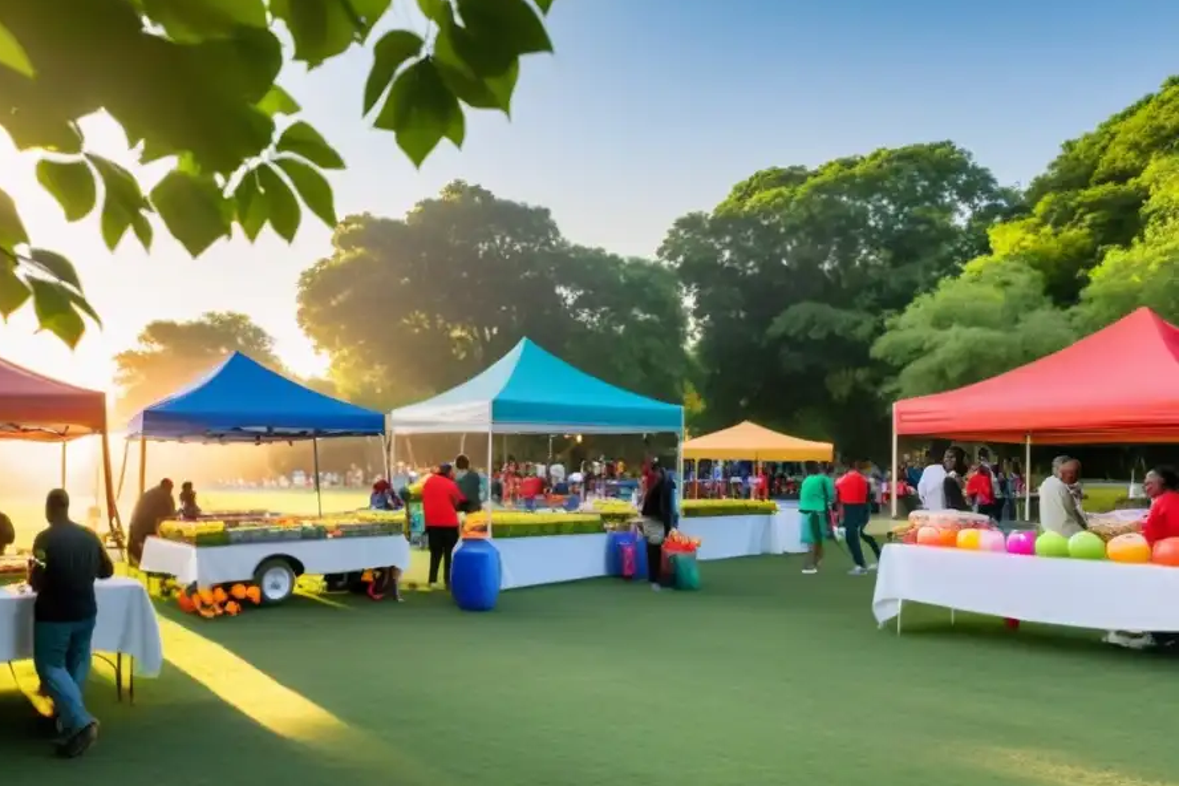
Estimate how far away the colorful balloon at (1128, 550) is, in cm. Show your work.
Edges: (1105, 549), (1150, 549)
Actual size ~ 34.9 cm
Size in the image = 1150 - 1105 = 45 px
Focal length ~ 1020 px
Depth = focal length * actual size / size in the image = 1020 * 34.9 / 45 = 791.1 cm
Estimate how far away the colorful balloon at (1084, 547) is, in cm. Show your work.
Edges: (1067, 545), (1105, 545)
Actual size ~ 30.5 cm
Size in the image = 1105 - 1067 = 38 px
Depth = focal length * actual size / size in the image = 1020 * 30.5 / 38 = 818.7 cm
